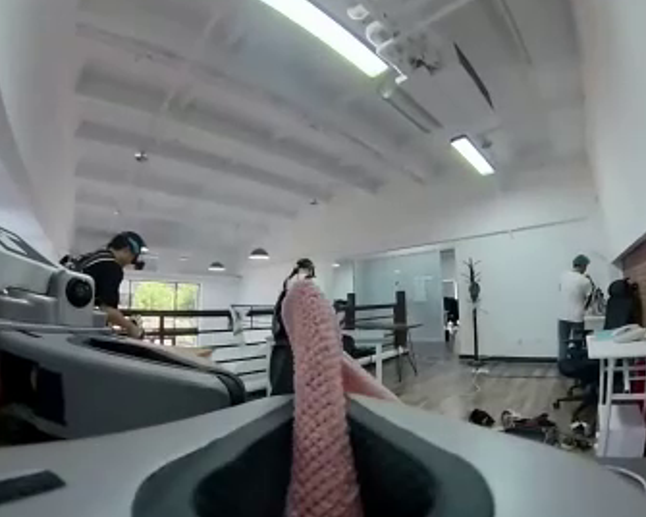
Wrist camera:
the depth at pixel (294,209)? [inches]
about 251.2 in

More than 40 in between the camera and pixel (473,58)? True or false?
true

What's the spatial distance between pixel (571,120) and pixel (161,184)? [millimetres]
about 6630 mm

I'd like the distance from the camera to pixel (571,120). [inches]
about 112.3 in

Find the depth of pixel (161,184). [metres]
about 4.967 m

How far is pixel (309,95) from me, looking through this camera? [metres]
about 3.098 m

